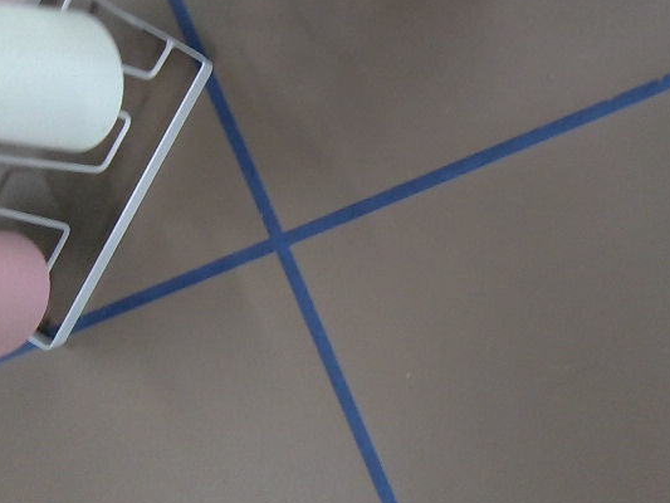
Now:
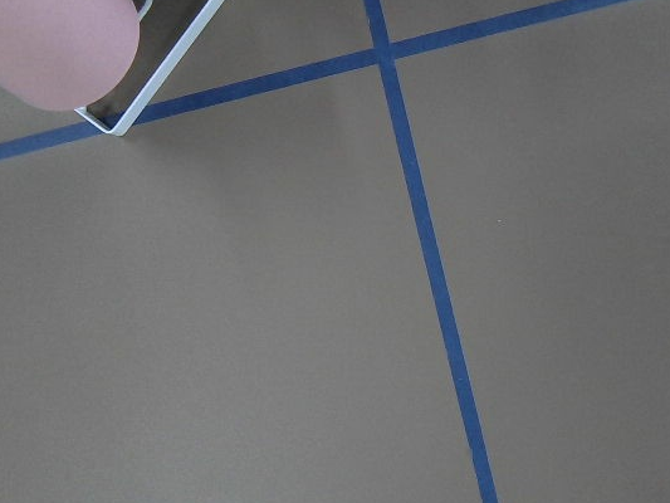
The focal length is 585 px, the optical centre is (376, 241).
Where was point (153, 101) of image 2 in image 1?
[85, 311]
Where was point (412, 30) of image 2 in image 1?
[301, 217]
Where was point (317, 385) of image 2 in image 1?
out of view
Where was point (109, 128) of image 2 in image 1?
[49, 343]
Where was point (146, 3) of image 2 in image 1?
[62, 236]
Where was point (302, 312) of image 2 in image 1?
[241, 482]
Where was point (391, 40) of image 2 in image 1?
[284, 230]
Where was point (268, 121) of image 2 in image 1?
[186, 315]
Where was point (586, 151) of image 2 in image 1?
[474, 303]
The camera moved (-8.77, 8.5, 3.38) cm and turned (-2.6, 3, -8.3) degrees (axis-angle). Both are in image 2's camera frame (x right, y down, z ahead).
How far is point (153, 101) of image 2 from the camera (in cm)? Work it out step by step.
In image 1: (85, 311)
Lens distortion: small
With the camera's turn undone = (85, 311) rotated by (2.6, -3, 8.3) degrees = (41, 240)
Disparity in y = 240 - 101 = 139 px
Pixels from centre = 240 - 241 = -1 px
Depth = (focal length * move down - pixels from centre * move ahead) / disparity = (585 * 8.5 - (-1) * 3.38) / 139 = (4972.5 - (-3.38)) / 139 = 4975.88 / 139 = 35.8 cm
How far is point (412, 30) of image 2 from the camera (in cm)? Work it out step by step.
In image 1: (301, 217)
Lens distortion: small
With the camera's turn undone = (301, 217) rotated by (2.6, -3, 8.3) degrees = (276, 177)
Disparity in y = 177 - 30 = 147 px
Pixels from centre = 177 - 241 = -64 px
Depth = (focal length * move down - pixels from centre * move ahead) / disparity = (585 * 8.5 - (-64) * 3.38) / 147 = (4972.5 - (-216.32)) / 147 = 5188.82 / 147 = 35.3 cm
